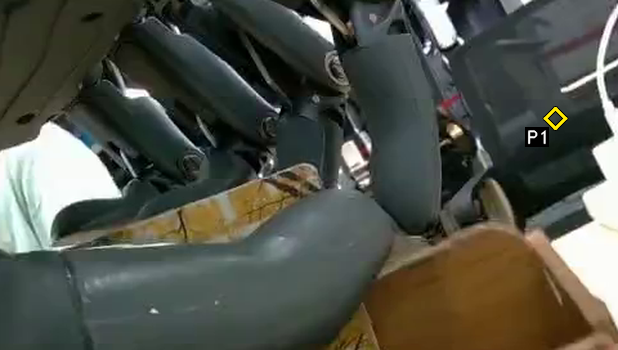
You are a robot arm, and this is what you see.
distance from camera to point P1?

About 4.0 feet

